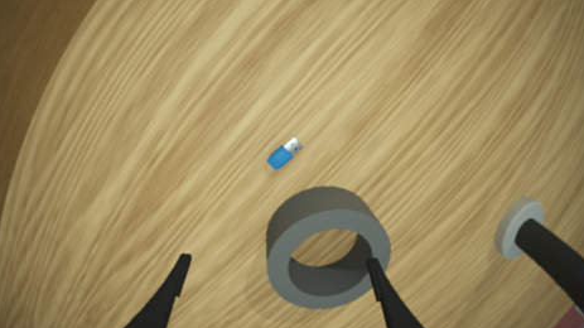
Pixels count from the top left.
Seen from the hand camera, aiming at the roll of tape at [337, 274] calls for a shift down.
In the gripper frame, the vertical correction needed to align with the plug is 6mm up.
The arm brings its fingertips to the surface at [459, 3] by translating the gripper 175mm right, 150mm up and 163mm forward.
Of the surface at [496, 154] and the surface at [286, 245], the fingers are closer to the surface at [286, 245].
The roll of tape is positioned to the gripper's right.
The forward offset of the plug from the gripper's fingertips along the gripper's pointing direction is 117mm.
